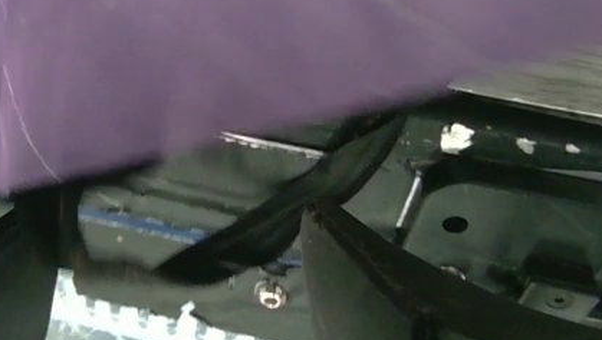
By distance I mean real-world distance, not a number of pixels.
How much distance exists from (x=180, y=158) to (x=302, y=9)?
5.9cm

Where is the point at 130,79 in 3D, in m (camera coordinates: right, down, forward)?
(-0.045, -0.024, 0.156)

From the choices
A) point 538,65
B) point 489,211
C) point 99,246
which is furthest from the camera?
point 99,246

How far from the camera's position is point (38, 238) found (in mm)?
121

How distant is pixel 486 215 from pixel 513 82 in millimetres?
37

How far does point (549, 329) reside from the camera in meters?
0.08

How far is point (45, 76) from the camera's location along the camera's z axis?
15.8 centimetres

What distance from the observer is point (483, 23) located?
5.60 inches

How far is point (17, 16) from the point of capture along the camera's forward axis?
0.482ft

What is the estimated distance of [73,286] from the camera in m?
0.22

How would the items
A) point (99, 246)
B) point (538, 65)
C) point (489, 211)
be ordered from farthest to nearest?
point (99, 246) > point (489, 211) > point (538, 65)

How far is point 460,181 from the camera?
0.16m

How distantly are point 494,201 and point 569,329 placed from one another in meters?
0.09

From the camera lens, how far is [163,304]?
221mm

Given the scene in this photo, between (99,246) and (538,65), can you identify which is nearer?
(538,65)

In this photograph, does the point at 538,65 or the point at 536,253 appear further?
the point at 536,253

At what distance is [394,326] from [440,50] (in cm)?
7.8

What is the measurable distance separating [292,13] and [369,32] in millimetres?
18

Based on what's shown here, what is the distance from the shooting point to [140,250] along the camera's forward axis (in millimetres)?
201

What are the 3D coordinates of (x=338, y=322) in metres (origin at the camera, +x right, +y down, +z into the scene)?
(0.006, 0.028, 0.121)

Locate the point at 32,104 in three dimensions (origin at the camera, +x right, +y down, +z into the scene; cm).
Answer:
(-7.5, -1.8, 16.4)

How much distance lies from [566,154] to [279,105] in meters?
0.07
